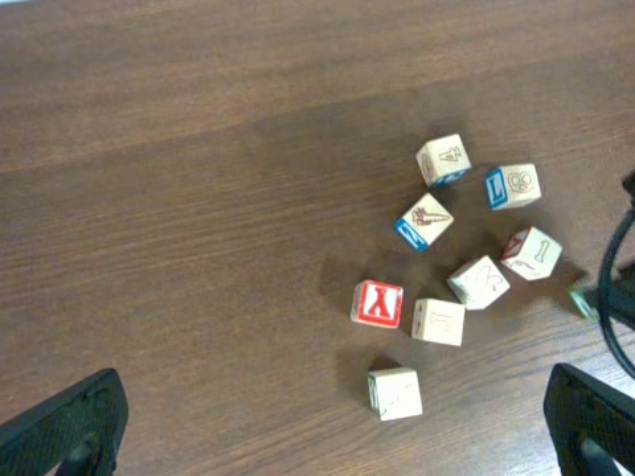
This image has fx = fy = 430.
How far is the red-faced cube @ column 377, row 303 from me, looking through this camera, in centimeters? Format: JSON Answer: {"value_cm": 31.4}
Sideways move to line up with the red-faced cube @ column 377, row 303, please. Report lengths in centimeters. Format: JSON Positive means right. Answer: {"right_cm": 2.8}
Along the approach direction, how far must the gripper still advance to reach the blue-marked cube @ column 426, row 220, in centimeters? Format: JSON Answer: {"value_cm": 23.5}
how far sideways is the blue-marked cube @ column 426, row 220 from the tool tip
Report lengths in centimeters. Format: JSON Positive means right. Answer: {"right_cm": 6.8}
